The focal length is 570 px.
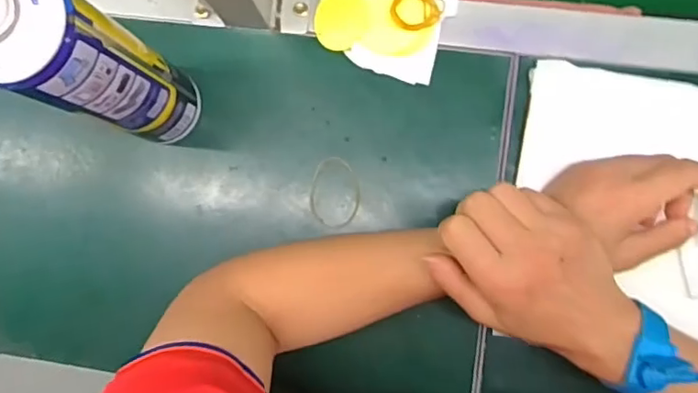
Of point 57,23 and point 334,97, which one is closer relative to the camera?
point 57,23

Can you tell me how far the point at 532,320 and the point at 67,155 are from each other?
40.0 cm

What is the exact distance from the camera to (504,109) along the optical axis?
456 millimetres

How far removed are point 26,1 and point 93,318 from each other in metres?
0.285

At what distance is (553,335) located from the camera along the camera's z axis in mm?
366

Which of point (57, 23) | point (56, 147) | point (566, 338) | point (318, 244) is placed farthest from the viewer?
point (56, 147)

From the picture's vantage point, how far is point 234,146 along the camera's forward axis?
0.480 m

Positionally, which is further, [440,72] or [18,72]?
[440,72]

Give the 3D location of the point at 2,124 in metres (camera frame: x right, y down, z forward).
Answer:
(-0.311, -0.065, 0.502)

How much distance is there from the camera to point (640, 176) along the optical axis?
1.223 ft

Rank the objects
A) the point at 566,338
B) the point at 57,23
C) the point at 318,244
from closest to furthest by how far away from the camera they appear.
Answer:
the point at 57,23
the point at 566,338
the point at 318,244

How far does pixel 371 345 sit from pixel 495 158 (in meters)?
0.178

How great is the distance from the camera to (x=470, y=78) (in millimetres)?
465

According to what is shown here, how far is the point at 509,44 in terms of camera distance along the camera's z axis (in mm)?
461

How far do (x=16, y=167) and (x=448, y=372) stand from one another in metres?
0.406

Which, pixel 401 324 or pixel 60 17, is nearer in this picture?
pixel 60 17

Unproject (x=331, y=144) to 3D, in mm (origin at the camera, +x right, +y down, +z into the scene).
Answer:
(-14, -43, 469)

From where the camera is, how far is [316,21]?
472 mm

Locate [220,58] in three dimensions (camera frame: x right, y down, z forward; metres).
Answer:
(-0.110, -0.118, 0.484)

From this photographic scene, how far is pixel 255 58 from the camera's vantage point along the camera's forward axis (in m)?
0.483

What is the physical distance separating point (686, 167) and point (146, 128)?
37.2 cm

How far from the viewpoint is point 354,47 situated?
1.503ft

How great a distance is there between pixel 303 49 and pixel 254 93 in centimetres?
5.5
